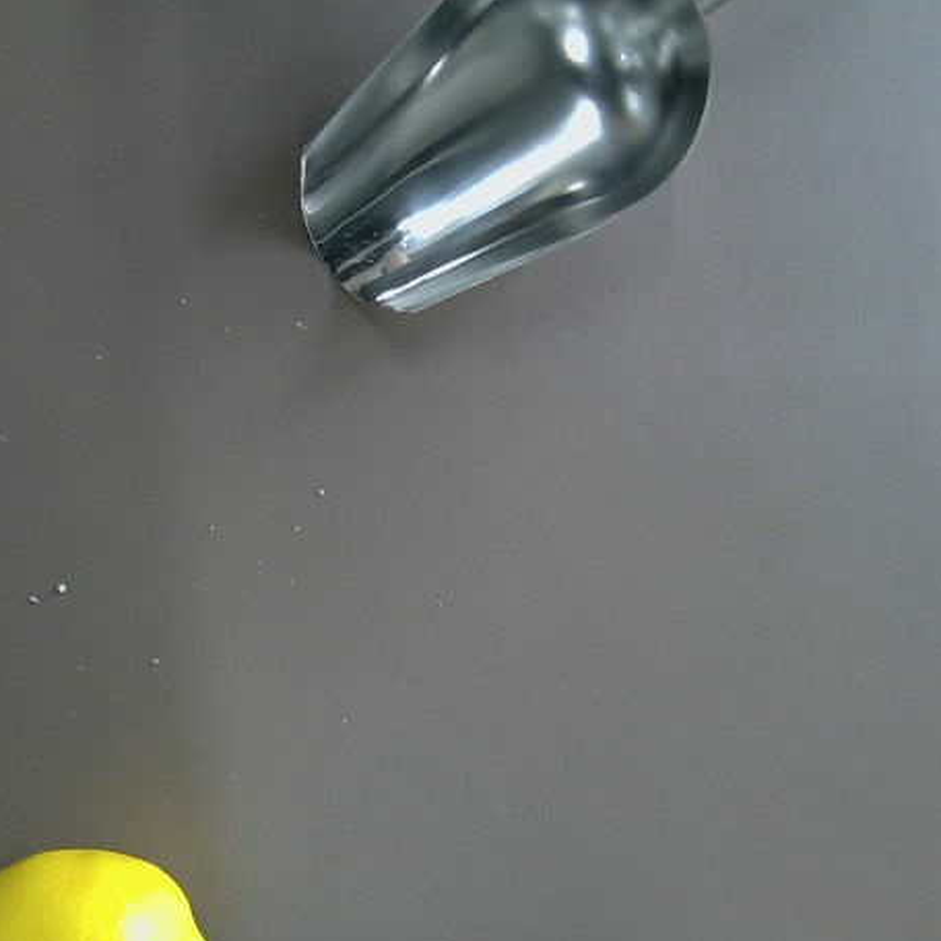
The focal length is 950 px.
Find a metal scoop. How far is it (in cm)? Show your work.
Location: (543, 98)
Endpoints: (438, 5), (635, 202)
Size in pixels = sqrt((635 - 438)**2 + (202 - 5)**2) = 279 px
Real size ~ 9.5 cm
Distance = focal length * real size / size in pixels = 950 * 9.5 / 279 = 32.3 cm
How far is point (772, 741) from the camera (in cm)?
36.9
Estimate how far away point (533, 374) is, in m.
0.363
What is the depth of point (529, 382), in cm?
36.3
